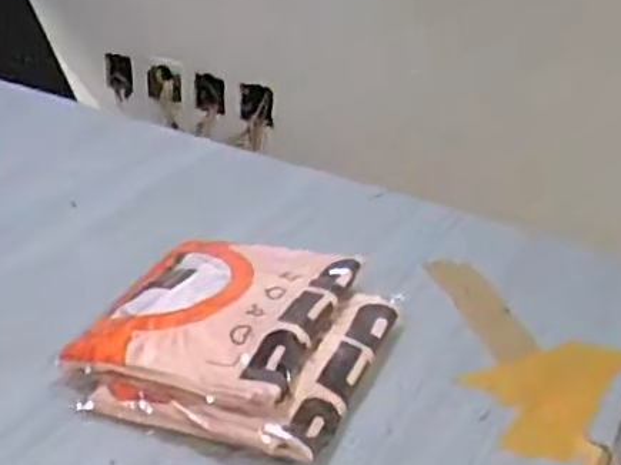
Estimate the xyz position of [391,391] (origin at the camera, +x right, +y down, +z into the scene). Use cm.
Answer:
(6.5, 12.7, 67.1)

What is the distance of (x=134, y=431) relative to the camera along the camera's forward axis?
611 millimetres

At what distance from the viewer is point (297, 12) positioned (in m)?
1.888

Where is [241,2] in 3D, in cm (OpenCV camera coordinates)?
(-16.1, -54.3, 193.5)

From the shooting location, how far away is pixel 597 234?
2.745ft

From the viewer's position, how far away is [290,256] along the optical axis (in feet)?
2.625

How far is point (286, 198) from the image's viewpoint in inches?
39.56

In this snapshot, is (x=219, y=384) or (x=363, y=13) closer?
(x=219, y=384)

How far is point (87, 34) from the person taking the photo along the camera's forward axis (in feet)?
6.890

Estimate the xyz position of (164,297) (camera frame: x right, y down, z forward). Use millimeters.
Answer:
(-125, 56, 705)

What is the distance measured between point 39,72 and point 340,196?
53.78 inches

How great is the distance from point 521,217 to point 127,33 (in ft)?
4.759

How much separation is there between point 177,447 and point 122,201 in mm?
426

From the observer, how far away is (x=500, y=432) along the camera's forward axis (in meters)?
0.654

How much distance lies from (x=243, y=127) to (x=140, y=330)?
1439mm

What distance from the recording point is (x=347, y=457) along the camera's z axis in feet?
1.981

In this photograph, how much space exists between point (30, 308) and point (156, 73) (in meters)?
1.449

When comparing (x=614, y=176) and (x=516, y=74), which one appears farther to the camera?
(x=516, y=74)

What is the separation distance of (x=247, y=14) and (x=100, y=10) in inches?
15.99

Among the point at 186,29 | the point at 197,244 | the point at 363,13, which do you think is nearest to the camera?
the point at 197,244

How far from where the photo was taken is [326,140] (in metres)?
1.962

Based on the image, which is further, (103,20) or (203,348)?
(103,20)

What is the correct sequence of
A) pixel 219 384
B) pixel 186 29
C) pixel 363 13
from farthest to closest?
pixel 186 29 → pixel 363 13 → pixel 219 384
